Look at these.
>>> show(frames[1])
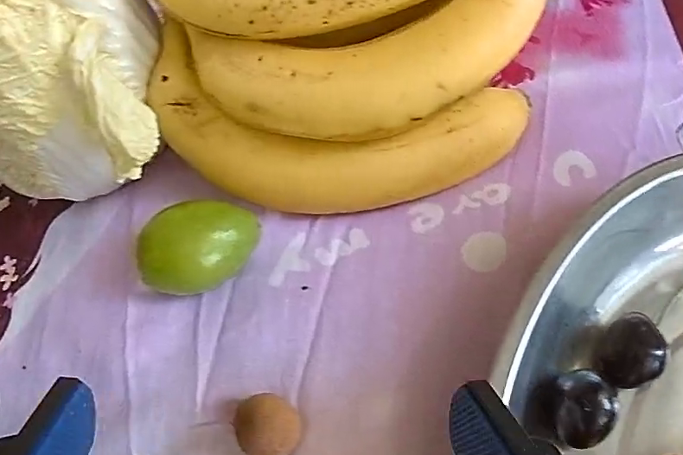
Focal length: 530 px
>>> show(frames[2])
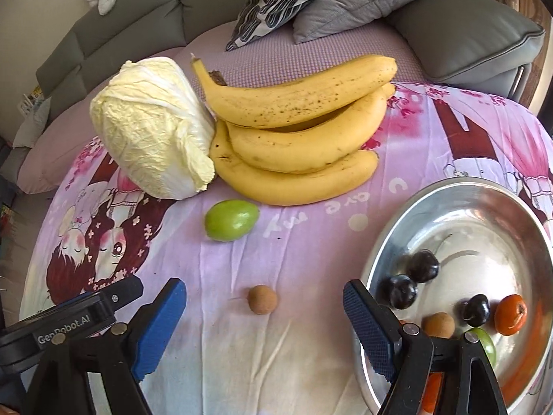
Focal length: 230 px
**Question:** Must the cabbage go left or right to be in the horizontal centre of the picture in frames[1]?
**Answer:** right

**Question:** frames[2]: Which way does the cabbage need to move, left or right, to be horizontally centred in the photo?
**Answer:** right

